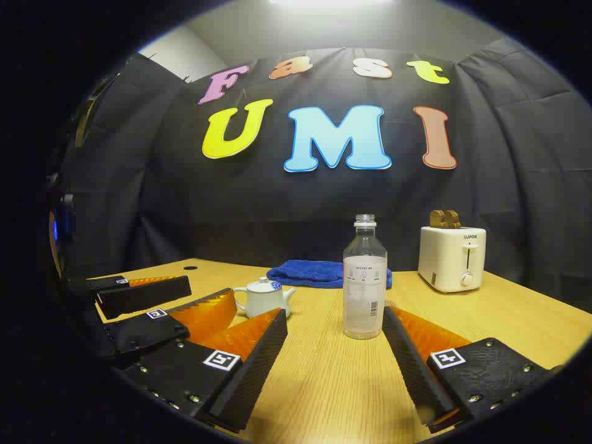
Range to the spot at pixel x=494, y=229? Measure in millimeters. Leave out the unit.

425

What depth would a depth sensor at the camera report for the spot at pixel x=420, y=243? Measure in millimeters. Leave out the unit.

472

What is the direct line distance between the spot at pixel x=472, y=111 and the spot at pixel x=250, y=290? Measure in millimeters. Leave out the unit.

1073

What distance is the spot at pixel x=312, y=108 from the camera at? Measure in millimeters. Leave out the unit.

629

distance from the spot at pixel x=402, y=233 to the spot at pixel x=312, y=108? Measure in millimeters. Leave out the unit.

612

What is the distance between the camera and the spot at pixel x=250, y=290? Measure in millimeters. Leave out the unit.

282

